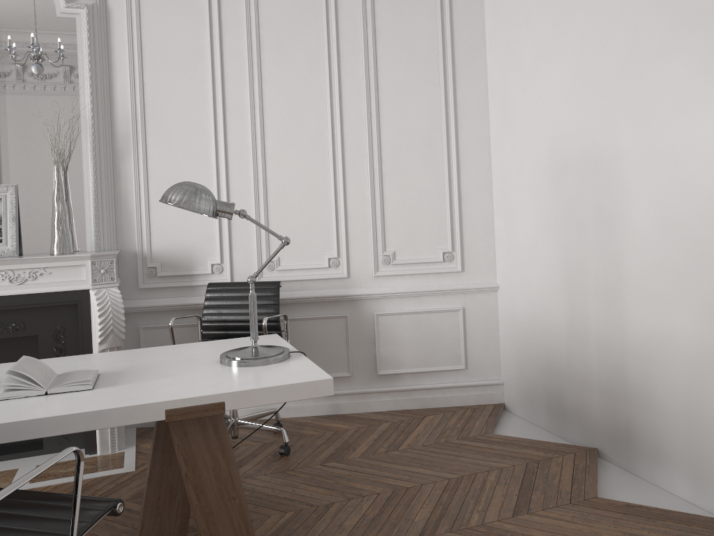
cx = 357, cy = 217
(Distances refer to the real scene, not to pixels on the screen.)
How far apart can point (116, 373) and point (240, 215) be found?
0.73 metres

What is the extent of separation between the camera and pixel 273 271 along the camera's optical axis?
13.2 ft

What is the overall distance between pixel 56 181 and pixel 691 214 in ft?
11.0

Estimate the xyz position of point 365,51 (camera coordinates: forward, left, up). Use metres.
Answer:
(4.05, -0.06, 1.09)

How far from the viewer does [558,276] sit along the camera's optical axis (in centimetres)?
351

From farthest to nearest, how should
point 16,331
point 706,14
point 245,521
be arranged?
point 16,331 → point 706,14 → point 245,521

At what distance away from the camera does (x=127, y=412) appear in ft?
6.06

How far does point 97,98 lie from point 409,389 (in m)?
2.74

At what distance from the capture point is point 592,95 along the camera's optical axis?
3.18m

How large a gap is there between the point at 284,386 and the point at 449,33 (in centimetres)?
286

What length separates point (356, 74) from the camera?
160 inches

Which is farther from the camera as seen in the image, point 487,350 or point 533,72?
point 487,350

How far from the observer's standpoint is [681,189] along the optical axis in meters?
2.68

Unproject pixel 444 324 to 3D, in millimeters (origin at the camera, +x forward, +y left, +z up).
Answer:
(4087, -580, -704)

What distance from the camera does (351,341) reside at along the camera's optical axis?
13.3 ft

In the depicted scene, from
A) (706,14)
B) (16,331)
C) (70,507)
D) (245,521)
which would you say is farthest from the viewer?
(16,331)

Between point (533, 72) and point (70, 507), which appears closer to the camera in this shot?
point (70, 507)

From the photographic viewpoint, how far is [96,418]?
1.82m

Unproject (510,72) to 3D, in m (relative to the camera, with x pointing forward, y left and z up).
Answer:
(3.86, -0.96, 0.91)

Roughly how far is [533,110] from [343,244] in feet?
4.75

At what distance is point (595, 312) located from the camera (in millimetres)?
3230

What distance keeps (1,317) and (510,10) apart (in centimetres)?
350

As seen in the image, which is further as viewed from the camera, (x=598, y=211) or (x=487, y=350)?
(x=487, y=350)
